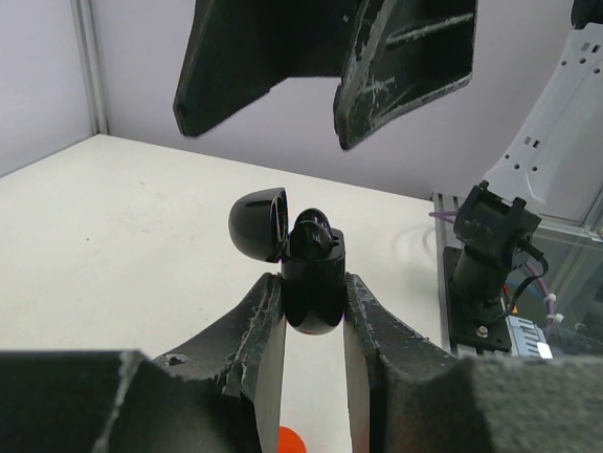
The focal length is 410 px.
(1) Need depth of pixel (x=241, y=370) from the camera. I need it in metres. Tell me briefly.
Solution: It's roughly 0.067 meters from the lens.
(2) I want to know how far pixel (x=449, y=279) is from the camera. I need it in metres. Tell me briefly.
Solution: Close to 0.549 meters.
(3) depth from camera for pixel (x=87, y=315)
I need it in metres. Tell me briefly.
Solution: Maybe 0.441 meters.
(4) What distance separates pixel (x=112, y=257) from the camera in metres? Tell me briefly.
Solution: 0.529 meters from the camera.
